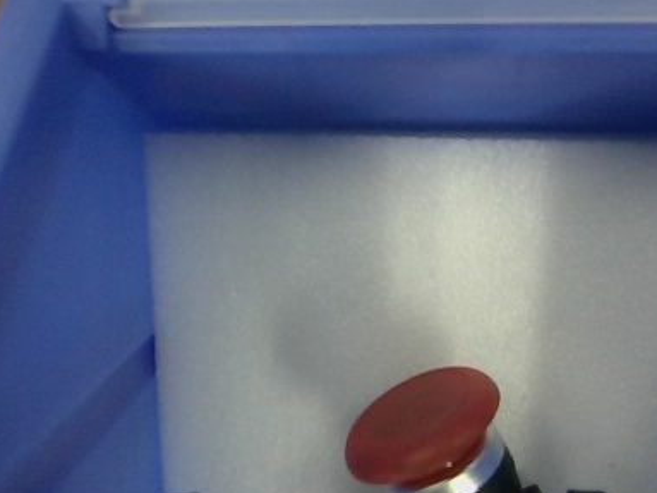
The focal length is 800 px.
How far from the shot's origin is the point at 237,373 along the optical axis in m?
0.21

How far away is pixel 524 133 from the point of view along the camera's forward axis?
0.612 feet

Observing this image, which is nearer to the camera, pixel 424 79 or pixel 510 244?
pixel 424 79

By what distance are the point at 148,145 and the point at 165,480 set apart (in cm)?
9.1

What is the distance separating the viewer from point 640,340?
0.634 feet

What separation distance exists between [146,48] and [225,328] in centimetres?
7.9

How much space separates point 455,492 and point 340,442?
4.2 cm

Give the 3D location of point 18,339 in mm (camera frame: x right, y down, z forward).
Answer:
(-55, 16, 141)

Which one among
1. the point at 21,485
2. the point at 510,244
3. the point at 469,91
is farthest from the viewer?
the point at 510,244

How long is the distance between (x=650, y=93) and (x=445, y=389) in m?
0.08

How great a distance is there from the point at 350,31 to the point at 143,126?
66 millimetres

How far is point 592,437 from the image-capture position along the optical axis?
7.89 inches

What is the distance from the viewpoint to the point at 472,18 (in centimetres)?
14.5

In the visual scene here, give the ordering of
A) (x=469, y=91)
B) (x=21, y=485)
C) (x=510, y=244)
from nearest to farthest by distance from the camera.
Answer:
(x=21, y=485), (x=469, y=91), (x=510, y=244)

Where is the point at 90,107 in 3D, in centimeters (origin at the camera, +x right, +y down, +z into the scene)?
(-4.9, -2.9, 16.4)

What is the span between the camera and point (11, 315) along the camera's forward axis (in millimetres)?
138

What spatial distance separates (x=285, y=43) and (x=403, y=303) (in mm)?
76

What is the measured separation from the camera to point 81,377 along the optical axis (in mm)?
167

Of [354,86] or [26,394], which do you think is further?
[354,86]

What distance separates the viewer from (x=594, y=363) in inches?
7.72

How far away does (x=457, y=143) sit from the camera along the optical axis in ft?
0.62

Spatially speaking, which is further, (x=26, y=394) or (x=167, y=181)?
(x=167, y=181)

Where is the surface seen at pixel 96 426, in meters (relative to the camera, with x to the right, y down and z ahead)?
(-0.051, 0.040, 0.176)
